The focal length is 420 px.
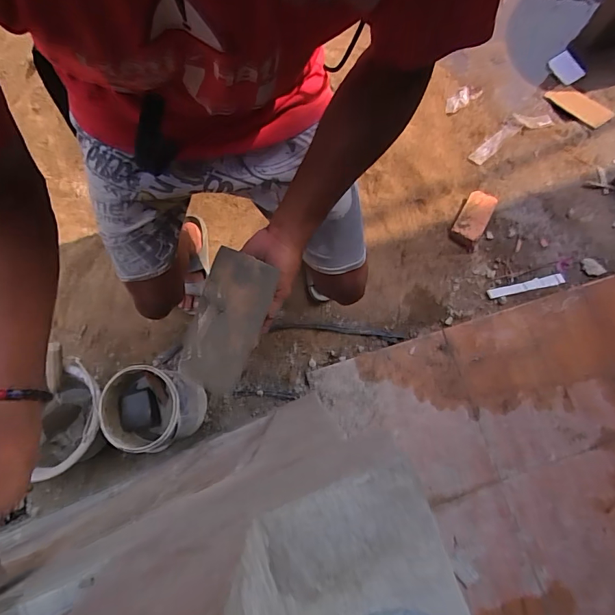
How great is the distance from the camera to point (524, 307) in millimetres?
1059

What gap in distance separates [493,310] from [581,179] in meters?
0.488

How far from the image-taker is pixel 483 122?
1.296m

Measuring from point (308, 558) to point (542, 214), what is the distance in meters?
1.206

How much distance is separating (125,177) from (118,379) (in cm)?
53.1

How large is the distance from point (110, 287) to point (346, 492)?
1.098 metres

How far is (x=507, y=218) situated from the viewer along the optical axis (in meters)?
1.159

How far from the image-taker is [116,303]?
1.140 metres

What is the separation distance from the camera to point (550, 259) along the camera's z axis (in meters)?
1.120

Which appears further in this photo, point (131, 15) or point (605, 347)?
point (605, 347)

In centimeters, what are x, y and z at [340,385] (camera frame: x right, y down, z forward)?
(8.2, 19.2, 102.8)

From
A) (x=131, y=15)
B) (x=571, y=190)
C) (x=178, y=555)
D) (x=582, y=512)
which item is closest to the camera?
(x=178, y=555)

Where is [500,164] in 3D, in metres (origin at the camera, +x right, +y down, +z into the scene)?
(0.575, -0.426, 1.239)

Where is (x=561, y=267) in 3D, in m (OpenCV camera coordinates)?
(0.674, -0.106, 1.108)

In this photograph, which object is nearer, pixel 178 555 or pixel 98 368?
pixel 178 555

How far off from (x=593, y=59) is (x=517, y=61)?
0.214m

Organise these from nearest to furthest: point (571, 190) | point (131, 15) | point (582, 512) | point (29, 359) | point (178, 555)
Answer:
point (178, 555)
point (131, 15)
point (29, 359)
point (582, 512)
point (571, 190)

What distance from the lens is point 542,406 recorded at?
1017 millimetres

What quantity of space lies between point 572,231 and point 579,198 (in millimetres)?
108

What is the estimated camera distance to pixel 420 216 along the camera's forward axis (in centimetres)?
115.2

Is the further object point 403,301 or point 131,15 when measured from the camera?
point 403,301

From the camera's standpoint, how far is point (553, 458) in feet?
3.283

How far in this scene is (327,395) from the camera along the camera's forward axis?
100.7 cm
